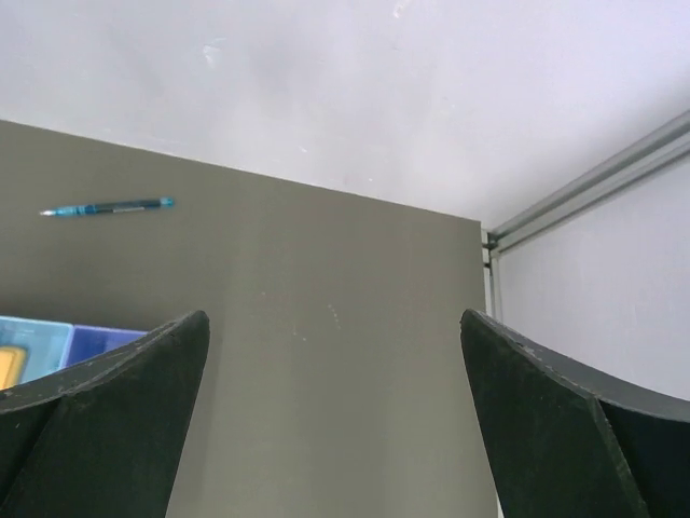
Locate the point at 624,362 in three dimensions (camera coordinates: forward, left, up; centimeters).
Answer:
(42.9, -28.8, -10.2)

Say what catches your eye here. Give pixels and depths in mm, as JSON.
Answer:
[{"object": "metal post", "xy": [593, 189], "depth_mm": 474}]

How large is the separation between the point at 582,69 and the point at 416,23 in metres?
0.147

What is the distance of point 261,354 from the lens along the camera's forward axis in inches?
17.72

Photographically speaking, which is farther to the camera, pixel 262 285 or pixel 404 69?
pixel 262 285

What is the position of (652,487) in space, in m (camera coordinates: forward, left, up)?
(0.061, -0.045, -0.033)

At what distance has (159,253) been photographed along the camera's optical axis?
17.70 inches

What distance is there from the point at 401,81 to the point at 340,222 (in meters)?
0.204

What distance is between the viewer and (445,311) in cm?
53.8

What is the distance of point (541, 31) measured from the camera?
1.024 ft

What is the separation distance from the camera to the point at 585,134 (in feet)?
1.377

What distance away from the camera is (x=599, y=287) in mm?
471

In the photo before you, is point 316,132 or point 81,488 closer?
point 81,488

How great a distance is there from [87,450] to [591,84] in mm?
425

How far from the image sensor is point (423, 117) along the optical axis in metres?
0.408

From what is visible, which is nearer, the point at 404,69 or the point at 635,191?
the point at 404,69

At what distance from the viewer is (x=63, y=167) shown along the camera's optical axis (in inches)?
17.53

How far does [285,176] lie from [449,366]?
0.307 metres
